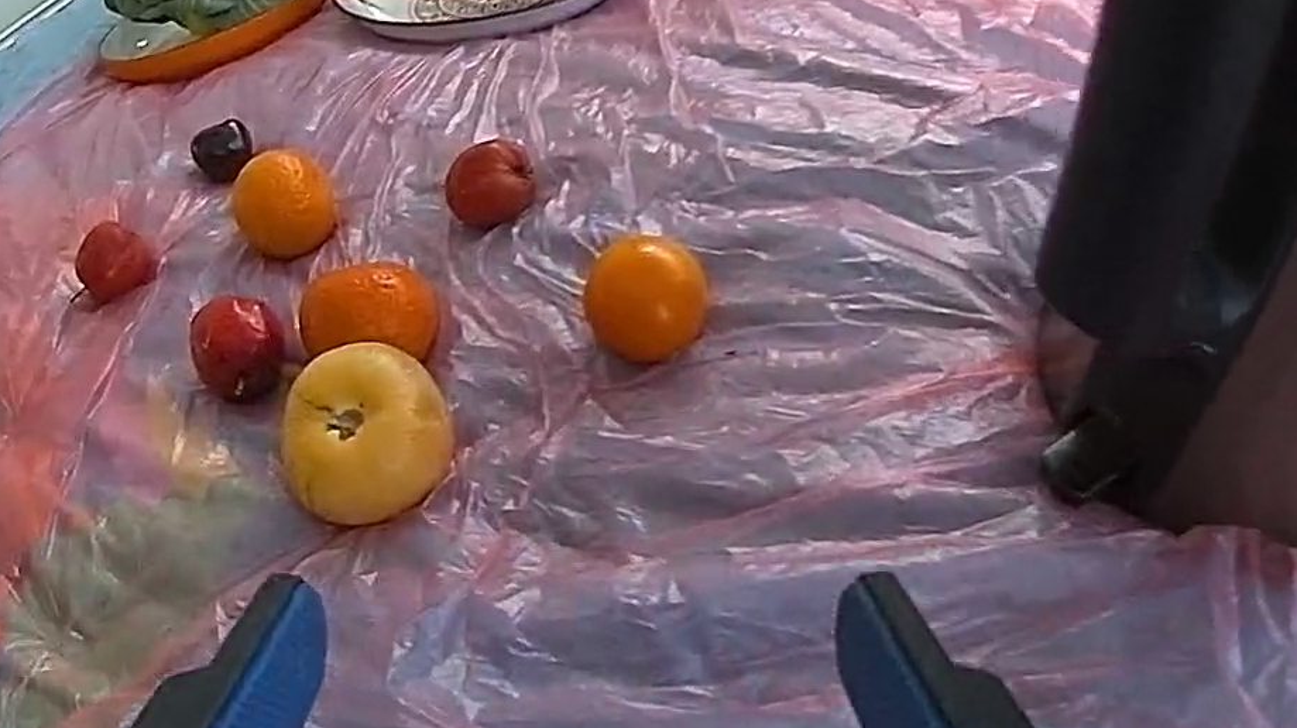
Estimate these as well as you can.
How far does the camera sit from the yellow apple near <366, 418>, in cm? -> Somewhere near 24 cm.
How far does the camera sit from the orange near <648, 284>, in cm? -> Somewhere near 26 cm.
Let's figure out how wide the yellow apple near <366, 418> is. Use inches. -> Maybe 2 in.
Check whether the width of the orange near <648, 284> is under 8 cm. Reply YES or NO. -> YES
